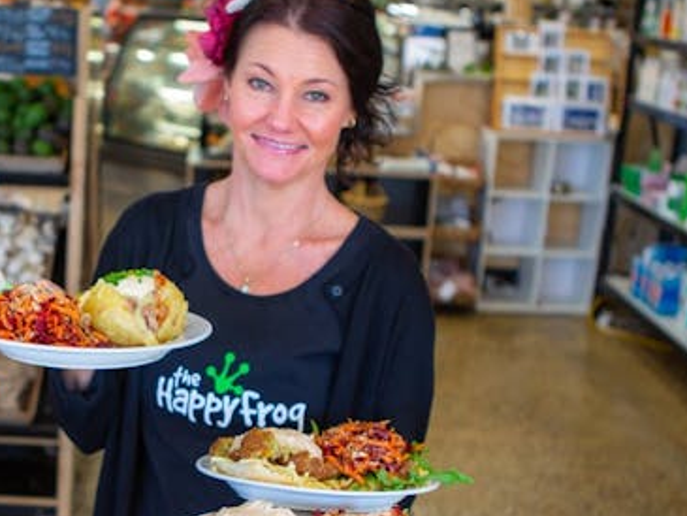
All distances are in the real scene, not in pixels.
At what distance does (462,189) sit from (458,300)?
2.42ft

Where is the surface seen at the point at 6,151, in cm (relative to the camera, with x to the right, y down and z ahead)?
(-110, -35, 388)

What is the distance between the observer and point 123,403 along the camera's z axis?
6.33ft

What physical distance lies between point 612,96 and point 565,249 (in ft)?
4.41

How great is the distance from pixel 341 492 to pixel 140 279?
0.42m

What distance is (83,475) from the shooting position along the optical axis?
14.9 ft

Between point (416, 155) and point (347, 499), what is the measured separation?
243 inches

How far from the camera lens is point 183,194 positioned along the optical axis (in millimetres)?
2016

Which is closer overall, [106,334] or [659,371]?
[106,334]

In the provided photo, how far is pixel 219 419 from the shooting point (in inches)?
72.6

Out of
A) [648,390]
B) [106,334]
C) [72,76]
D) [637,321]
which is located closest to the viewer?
[106,334]

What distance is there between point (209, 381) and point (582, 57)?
6174mm

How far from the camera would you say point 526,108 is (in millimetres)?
7551

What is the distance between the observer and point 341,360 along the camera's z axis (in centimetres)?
187

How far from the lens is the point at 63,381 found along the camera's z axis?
1852 millimetres

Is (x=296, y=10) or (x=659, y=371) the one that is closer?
(x=296, y=10)

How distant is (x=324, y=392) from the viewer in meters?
1.88

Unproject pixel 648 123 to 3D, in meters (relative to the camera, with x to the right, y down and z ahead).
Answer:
(1.94, -0.85, 8.03)

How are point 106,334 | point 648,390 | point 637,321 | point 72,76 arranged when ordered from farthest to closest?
point 637,321, point 648,390, point 72,76, point 106,334

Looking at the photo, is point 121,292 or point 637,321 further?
point 637,321

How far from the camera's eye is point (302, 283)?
6.18 ft

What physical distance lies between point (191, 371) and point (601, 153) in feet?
20.5

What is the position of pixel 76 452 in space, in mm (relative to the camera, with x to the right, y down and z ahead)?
(-980, 713, 4316)
